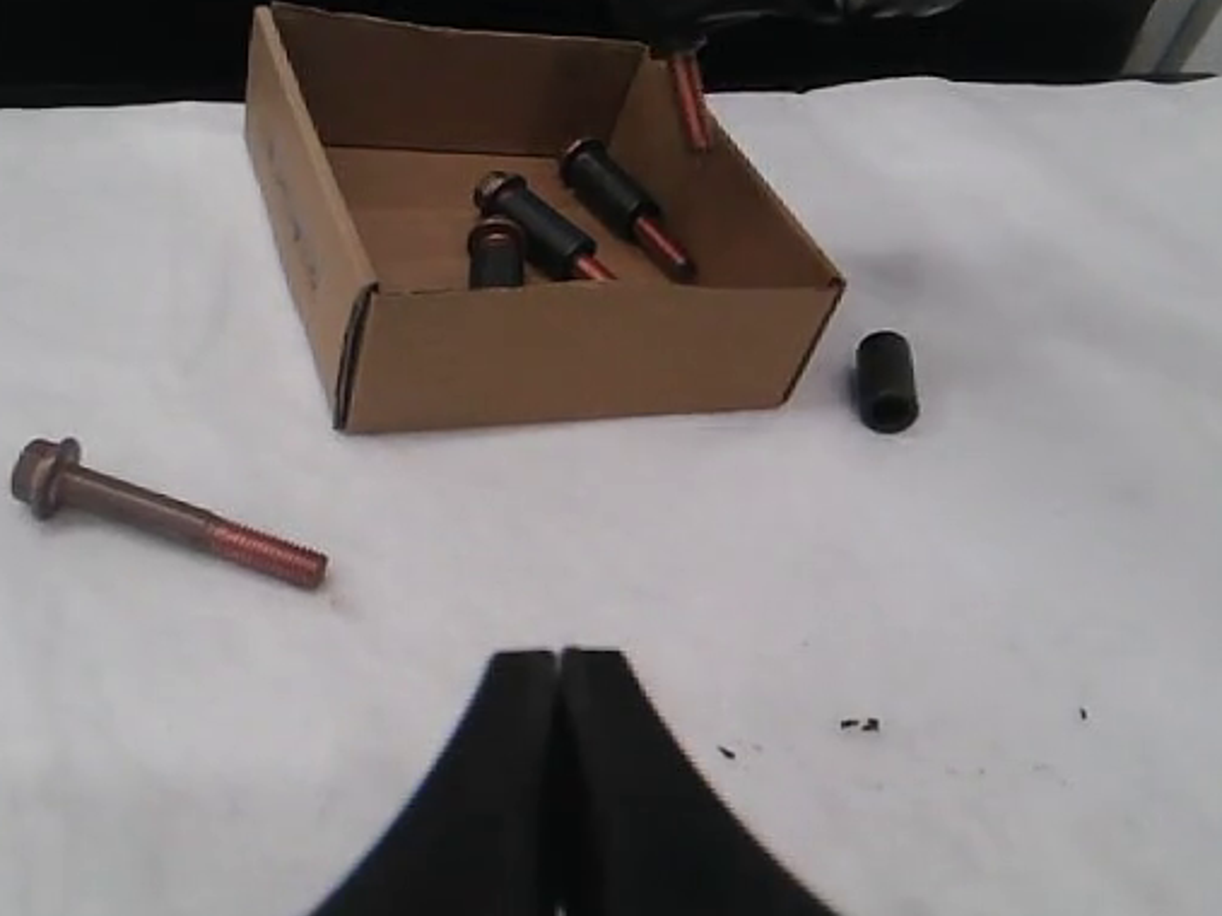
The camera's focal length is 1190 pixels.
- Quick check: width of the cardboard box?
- 0.17 metres
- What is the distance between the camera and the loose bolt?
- 0.28 metres
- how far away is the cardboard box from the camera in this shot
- 0.34 metres
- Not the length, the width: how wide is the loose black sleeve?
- 0.02 metres
